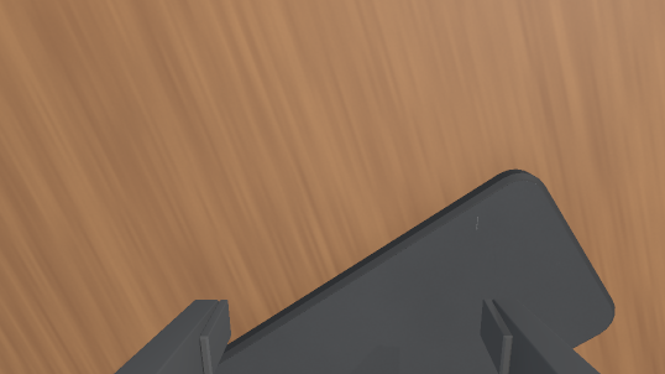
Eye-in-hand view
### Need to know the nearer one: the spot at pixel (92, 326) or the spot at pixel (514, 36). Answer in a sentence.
Out of the spot at pixel (92, 326) and the spot at pixel (514, 36), closest to the camera is the spot at pixel (514, 36).

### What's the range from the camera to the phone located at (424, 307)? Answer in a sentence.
The z-distance from the camera to the phone located at (424, 307) is 14.1 centimetres.

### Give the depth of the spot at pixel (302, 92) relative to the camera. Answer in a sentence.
From where the picture was taken, the spot at pixel (302, 92) is about 13.1 centimetres away.

